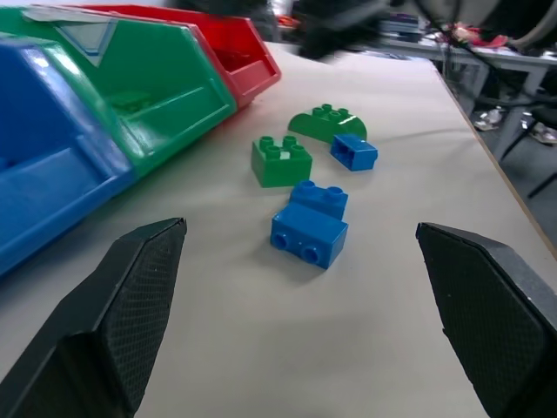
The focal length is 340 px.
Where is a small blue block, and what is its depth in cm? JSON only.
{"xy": [306, 232], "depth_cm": 16.1}
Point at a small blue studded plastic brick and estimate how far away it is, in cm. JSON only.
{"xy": [327, 200], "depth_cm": 19.6}
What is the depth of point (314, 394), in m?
0.11
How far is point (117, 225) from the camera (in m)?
0.18
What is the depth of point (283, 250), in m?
0.17
